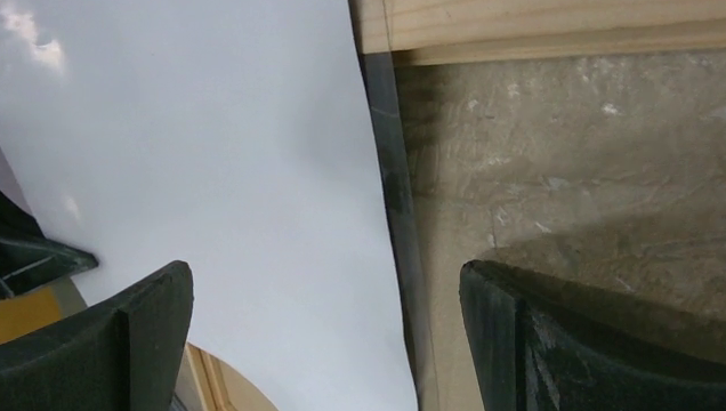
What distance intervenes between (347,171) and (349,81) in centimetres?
3.4

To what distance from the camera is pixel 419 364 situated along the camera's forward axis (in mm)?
191

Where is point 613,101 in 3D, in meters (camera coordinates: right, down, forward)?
(0.052, -0.022, 0.106)

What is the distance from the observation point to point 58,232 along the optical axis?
421 mm

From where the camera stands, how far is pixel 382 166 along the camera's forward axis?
16.6 centimetres

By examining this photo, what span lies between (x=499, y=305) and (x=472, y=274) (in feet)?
0.075

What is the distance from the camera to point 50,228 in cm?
42.7

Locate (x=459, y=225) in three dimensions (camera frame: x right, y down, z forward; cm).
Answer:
(2.9, 0.6, 15.2)

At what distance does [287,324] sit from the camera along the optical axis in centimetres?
27.0

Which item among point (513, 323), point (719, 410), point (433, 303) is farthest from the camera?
point (433, 303)

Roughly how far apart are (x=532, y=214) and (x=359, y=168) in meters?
0.066

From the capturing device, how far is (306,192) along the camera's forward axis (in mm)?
205

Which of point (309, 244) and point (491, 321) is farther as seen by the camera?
point (309, 244)

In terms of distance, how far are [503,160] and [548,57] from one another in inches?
1.11

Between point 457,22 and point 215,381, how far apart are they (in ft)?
1.392

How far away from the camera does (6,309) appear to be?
1.811 feet

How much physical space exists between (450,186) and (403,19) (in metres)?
0.051

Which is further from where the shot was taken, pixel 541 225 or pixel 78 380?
pixel 541 225

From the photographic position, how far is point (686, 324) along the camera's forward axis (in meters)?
0.108

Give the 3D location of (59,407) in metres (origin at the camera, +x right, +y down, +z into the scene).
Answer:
(-0.047, 0.031, 0.072)

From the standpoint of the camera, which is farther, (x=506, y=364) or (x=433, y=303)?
(x=433, y=303)

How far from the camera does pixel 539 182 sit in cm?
12.6

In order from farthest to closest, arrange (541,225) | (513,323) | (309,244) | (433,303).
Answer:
(309,244), (433,303), (541,225), (513,323)
